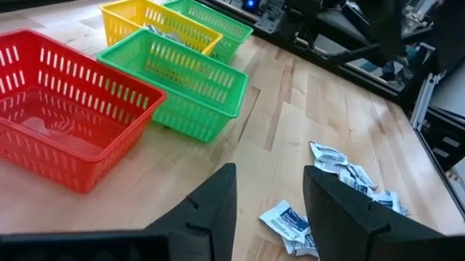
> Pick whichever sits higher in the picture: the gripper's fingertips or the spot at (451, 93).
the spot at (451, 93)
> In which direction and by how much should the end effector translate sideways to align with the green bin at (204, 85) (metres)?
left: 0.073 metres
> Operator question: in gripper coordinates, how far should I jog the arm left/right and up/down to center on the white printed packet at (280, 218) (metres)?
right: 0.023 metres, down: 0.129 metres
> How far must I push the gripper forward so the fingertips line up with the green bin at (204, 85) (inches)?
11.7 inches
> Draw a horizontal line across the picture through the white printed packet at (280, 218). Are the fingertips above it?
yes
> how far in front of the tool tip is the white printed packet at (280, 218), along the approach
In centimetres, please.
14.0 centimetres
